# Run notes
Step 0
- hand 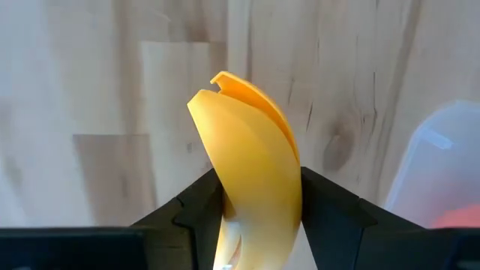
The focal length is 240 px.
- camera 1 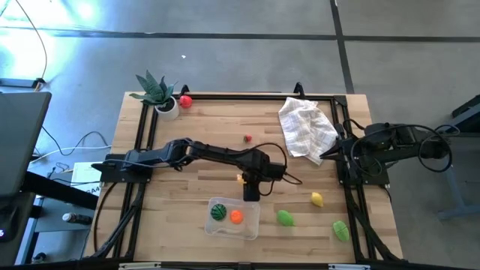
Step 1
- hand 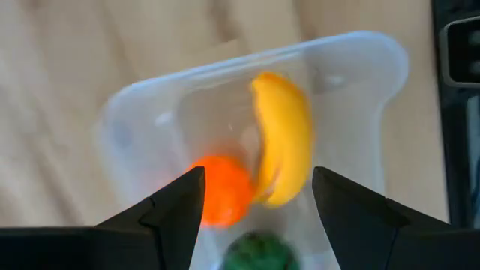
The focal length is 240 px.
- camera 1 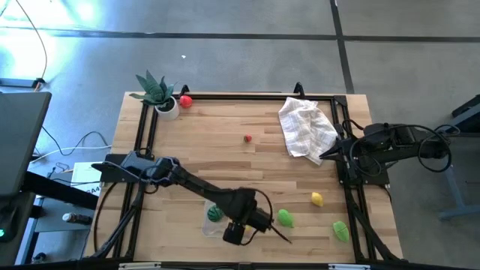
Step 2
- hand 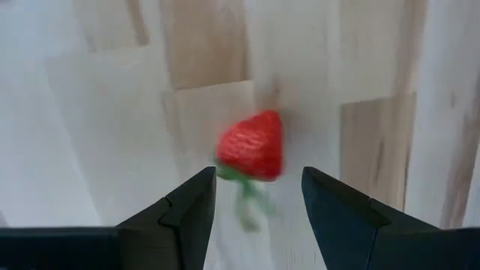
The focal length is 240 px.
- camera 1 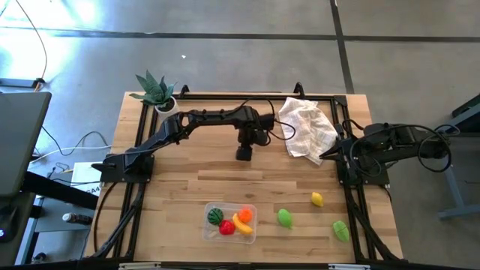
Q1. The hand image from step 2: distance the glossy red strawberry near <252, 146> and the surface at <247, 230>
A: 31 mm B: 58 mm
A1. B

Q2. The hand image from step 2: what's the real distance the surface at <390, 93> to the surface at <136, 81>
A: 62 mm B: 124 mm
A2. B

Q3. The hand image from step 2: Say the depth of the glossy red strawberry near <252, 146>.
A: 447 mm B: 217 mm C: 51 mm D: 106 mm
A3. D

